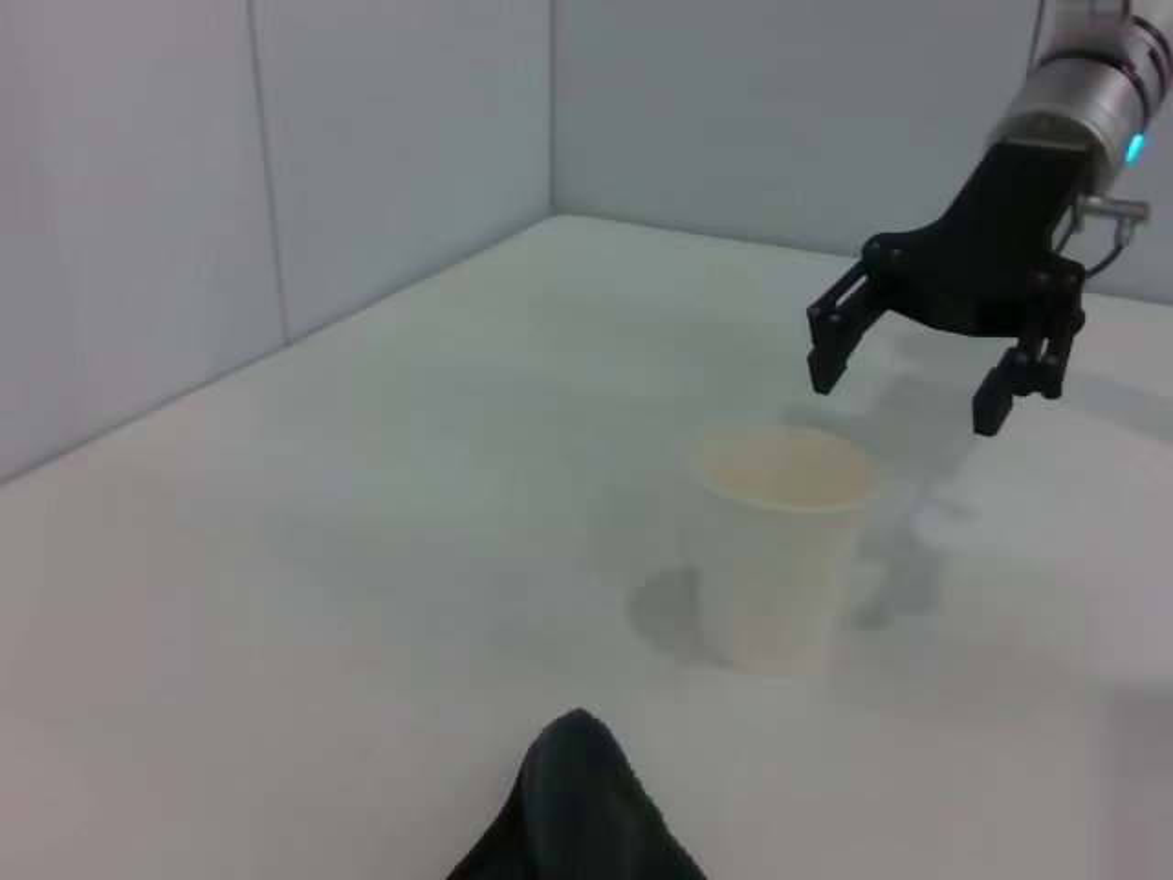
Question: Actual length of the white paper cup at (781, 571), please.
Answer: I make the white paper cup at (781, 571) about 0.097 m.

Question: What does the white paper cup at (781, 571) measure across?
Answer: 0.062 m, roughly.

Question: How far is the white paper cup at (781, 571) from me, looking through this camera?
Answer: Approximately 0.417 m.

